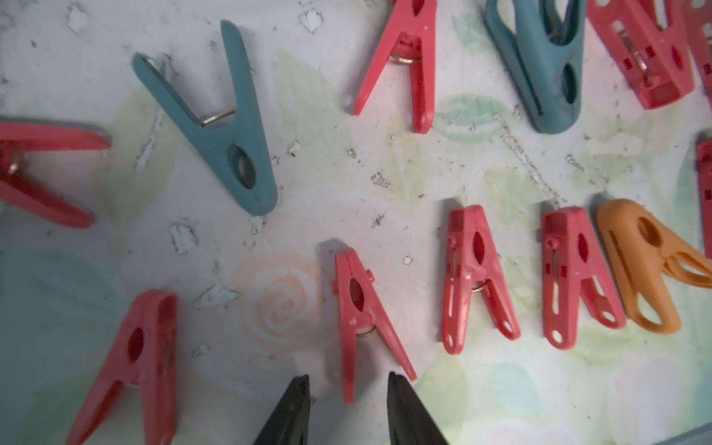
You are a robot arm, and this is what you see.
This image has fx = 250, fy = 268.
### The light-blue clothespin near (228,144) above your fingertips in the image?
Yes

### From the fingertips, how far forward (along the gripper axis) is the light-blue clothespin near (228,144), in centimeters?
2.1 centimeters

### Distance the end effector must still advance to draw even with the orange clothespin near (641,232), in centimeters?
3.4 centimeters

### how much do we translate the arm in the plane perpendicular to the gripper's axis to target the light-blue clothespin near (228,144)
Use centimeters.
Left 3.8 centimeters; up 7.6 centimeters

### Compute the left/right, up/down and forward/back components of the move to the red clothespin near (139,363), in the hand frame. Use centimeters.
Left 6.9 centimeters; up 1.6 centimeters; back 0.7 centimeters

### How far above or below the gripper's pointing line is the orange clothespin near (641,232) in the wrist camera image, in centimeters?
Up 4.1 centimeters

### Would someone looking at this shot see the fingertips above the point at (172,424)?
Yes

